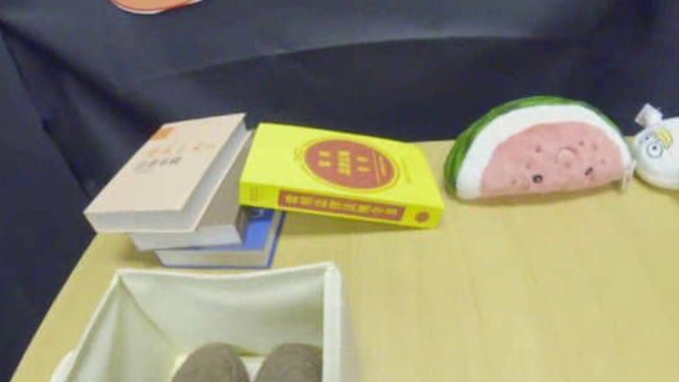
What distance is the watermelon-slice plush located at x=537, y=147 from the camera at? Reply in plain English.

It's 50.5 cm away.

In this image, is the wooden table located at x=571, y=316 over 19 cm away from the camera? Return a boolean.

true

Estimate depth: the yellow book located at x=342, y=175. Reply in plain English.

Maybe 53.8 cm.

